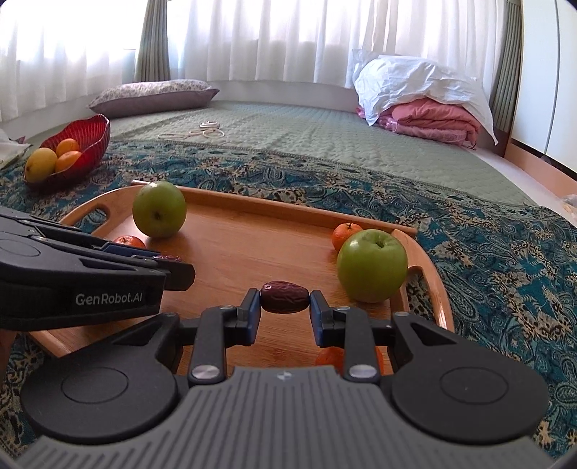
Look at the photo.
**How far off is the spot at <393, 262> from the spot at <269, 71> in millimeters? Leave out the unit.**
1546

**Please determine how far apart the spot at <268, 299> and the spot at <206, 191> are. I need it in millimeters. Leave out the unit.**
216

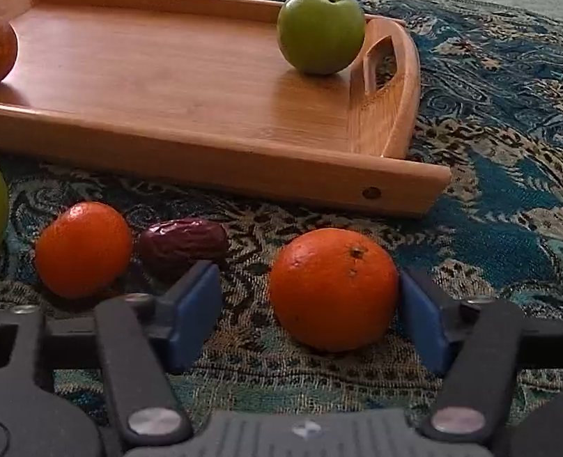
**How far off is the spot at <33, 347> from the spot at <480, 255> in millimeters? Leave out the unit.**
167

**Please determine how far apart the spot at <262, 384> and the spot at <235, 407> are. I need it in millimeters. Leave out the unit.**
12

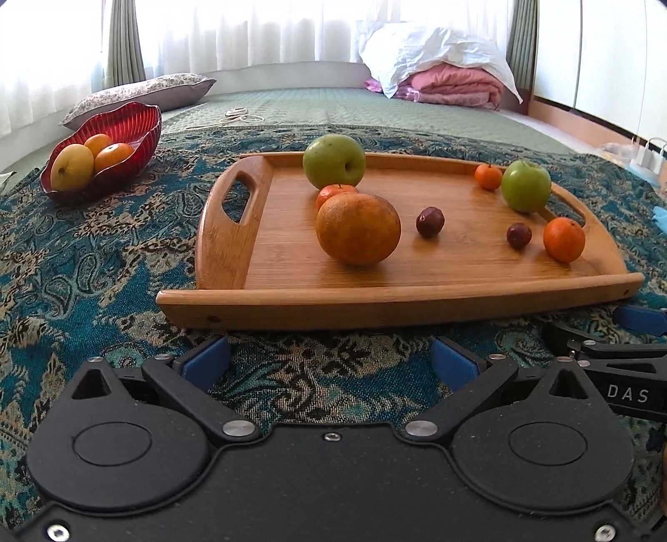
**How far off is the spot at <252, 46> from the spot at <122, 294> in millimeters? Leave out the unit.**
1596

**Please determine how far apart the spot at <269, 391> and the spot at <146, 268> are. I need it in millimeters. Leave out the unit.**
136

